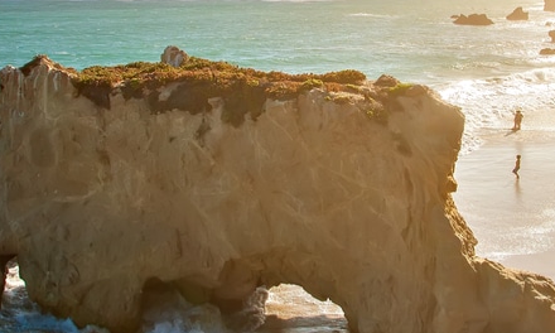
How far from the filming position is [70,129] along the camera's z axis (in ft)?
59.8

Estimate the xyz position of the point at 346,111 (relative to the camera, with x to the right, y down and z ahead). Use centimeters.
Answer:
(165, -132, 1597)

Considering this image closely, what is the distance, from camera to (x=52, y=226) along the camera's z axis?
18545 millimetres

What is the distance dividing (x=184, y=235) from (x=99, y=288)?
2.56m

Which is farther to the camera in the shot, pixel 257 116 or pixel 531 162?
pixel 531 162

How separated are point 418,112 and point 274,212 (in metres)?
4.34

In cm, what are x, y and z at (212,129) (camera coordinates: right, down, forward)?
(-158, -95, 1695)

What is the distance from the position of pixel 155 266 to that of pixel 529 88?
47665mm

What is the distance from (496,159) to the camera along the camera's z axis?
35.0 meters

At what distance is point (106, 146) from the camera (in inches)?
707

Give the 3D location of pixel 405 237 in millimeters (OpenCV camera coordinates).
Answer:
(3064, 1666, 16199)

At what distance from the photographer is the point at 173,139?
56.7 feet

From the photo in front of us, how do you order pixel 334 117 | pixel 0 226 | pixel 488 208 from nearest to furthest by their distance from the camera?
pixel 334 117 → pixel 0 226 → pixel 488 208

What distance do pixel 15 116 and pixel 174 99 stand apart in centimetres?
479

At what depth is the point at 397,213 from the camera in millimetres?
16089

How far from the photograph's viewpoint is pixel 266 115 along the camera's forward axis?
16522mm

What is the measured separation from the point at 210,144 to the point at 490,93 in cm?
4278

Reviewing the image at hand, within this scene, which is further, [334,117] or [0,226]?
[0,226]

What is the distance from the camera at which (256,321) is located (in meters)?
19.1

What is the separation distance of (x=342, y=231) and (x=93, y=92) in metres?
7.41

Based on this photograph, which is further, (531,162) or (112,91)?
(531,162)

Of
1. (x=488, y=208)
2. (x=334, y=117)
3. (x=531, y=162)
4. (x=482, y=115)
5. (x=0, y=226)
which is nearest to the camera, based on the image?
(x=334, y=117)

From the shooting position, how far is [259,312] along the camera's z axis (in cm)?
1944
